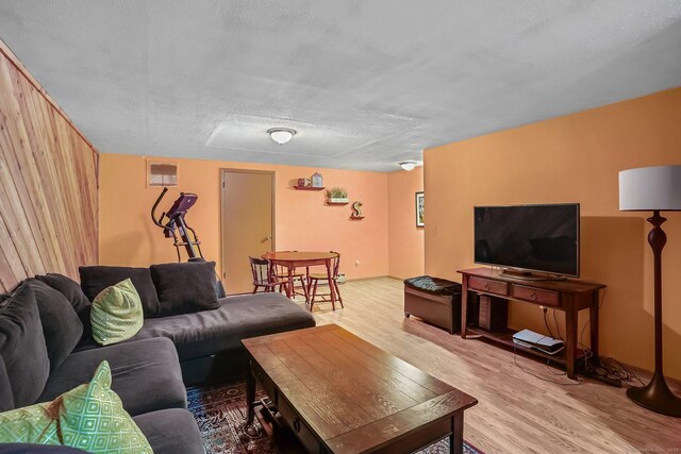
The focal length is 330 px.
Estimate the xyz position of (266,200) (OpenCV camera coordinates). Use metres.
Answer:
(-1.25, -0.45, 5.65)

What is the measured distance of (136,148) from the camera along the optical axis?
4.35m

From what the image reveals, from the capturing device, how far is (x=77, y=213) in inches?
135

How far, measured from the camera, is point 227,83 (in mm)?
2332

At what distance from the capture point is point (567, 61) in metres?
2.01

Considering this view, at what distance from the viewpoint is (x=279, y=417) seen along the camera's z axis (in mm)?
1948

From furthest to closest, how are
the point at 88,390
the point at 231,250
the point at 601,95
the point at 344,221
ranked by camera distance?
1. the point at 344,221
2. the point at 231,250
3. the point at 601,95
4. the point at 88,390

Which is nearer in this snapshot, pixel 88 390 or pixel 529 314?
pixel 88 390

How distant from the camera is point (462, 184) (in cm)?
407

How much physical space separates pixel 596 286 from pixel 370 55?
2505 mm

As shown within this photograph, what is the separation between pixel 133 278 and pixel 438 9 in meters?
2.81

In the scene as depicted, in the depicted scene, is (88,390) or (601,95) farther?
(601,95)

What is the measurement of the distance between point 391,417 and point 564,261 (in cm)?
226

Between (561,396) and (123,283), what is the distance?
3.22 meters

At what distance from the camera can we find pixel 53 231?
268 centimetres

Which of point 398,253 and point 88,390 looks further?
point 398,253

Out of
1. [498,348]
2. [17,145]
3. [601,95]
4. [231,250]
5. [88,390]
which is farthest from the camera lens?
[231,250]

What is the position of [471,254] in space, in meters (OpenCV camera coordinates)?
(1.56, 0.33, 3.94)

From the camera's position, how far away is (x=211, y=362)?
95.2 inches

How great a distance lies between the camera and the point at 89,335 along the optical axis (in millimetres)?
2197

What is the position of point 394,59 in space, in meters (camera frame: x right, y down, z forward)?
(0.32, -1.01, 2.00)

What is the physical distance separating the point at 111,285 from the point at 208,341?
906mm

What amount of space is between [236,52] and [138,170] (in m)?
3.72
